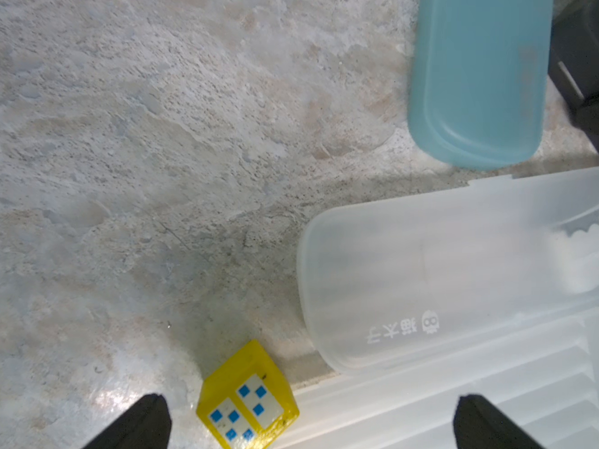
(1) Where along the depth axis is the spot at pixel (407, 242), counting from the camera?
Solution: around 159 millimeters
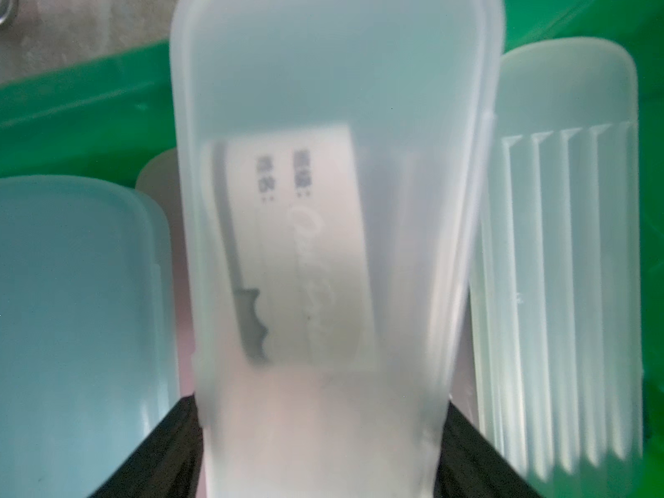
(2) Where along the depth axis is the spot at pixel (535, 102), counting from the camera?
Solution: around 138 millimeters
